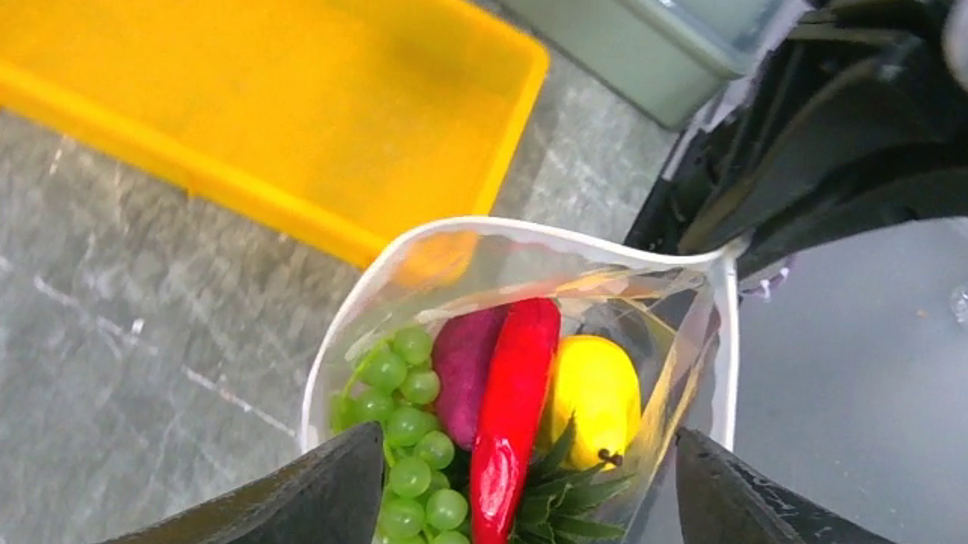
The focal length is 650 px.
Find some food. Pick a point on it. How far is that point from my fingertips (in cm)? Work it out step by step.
Where the fingertips would meet: pixel (528, 439), depth ≈ 14.9 cm
Food: pixel (594, 395), depth ≈ 31.8 cm
Ahead = object depth - fingertip depth = 31.8 - 14.9 = 16.9 cm
Right of the fingertips ≈ 2.6 cm
Down from the fingertips ≈ -0.1 cm
Straight-line distance = √(ahead² + right² + down²) = √(16.9² + 2.6² + (-0.1)²) = 17.1 cm
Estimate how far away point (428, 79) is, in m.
0.560
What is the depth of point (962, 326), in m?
0.748
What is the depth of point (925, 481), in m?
0.642
